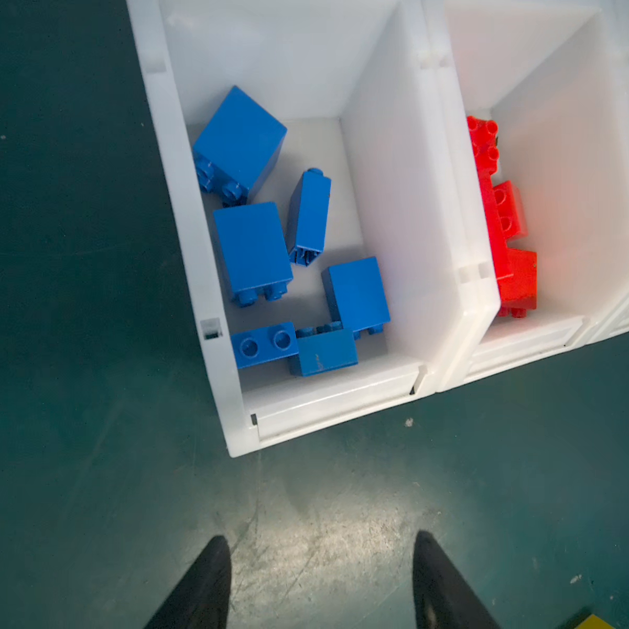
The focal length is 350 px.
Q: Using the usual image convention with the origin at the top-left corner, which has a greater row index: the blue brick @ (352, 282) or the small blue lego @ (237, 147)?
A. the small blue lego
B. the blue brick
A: B
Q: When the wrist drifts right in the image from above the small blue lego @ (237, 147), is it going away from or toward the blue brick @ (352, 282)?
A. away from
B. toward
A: B
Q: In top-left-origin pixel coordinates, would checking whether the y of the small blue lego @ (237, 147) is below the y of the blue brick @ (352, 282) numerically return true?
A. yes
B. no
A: A
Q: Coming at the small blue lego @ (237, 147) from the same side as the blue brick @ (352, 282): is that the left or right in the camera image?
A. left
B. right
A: B
